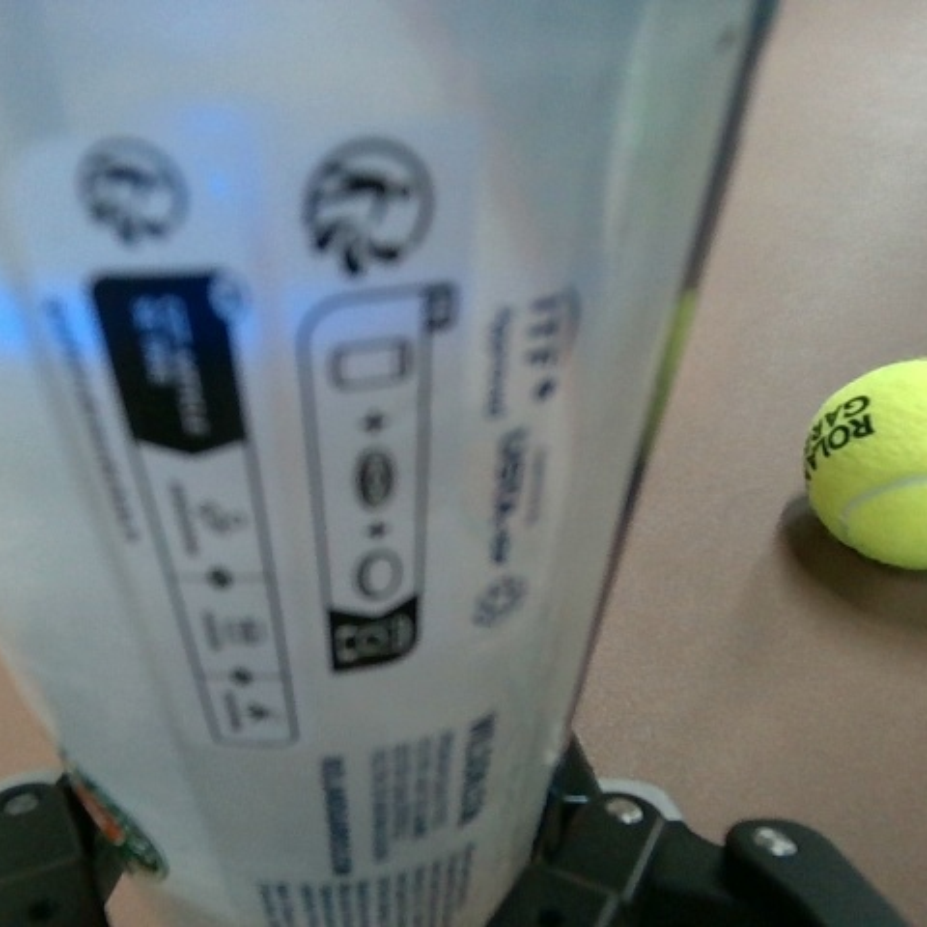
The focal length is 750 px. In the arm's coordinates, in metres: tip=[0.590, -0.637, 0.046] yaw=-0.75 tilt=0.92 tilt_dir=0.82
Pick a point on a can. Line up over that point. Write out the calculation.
Can: at (329, 483)
Going straight down, the gripper lands at: (355, 843)
Offset right in the image ≈ 0.007 m, ignoring height (the point only appears left of the landing spot because of the viewpoint)
Offset up in the image ≈ -0.040 m, ignoring height (the point only appears above the landing spot because of the viewpoint)
Image right, in the arm's axes = (cos(yaw), sin(yaw)) = (cos(-0.75), sin(-0.75)) = (0.732, -0.682)
Image up, in the arm's axes = (-sin(yaw), cos(yaw)) = (0.682, 0.732)
Move = offset right · image right + offset up · image up = 0.007 · (0.732, -0.682) + (-0.040) · (0.682, 0.732) = (-0.022, -0.034) m
Goal = tip + move = (0.590, -0.637) + (-0.022, -0.034) = (0.568, -0.671) m
Distance to move = √((-0.022)² + (-0.034)²) = 0.040 m
Lined up to begin with (within 0.02 m)? 0.040 ≥ 0.02, so no
